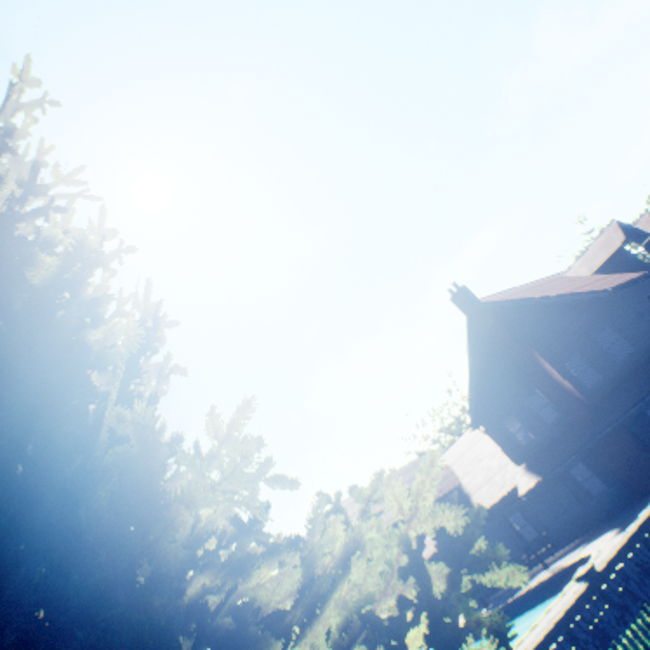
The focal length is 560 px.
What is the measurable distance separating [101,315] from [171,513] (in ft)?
11.0

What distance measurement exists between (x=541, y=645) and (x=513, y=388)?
62.5 feet

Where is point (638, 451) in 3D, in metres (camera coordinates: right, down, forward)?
(13.32, 5.25, 26.23)

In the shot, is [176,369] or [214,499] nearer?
[214,499]

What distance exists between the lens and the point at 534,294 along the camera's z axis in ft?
94.0

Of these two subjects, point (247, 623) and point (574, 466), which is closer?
point (247, 623)

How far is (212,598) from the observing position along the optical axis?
293cm

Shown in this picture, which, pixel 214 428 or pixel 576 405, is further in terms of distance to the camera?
pixel 576 405

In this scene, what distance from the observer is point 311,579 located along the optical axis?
258 centimetres

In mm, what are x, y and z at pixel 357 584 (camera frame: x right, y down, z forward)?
(136, 1242, 2857)

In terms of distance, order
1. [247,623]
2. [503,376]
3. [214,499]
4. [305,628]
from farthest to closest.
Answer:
[503,376]
[247,623]
[305,628]
[214,499]

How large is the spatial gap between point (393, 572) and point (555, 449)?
28.6 metres

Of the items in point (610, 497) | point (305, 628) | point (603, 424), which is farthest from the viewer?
point (610, 497)

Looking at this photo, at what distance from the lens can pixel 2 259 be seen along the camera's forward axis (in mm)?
2822

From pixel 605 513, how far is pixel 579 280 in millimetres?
11386

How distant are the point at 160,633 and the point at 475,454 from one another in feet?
121

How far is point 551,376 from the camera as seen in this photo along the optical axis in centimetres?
2817

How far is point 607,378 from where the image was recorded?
2698 centimetres

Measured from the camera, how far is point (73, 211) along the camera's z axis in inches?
193

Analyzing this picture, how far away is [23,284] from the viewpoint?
12.1ft

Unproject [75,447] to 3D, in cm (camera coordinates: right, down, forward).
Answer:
(-126, 61, 275)

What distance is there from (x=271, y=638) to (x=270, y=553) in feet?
1.23

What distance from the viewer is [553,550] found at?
3101cm
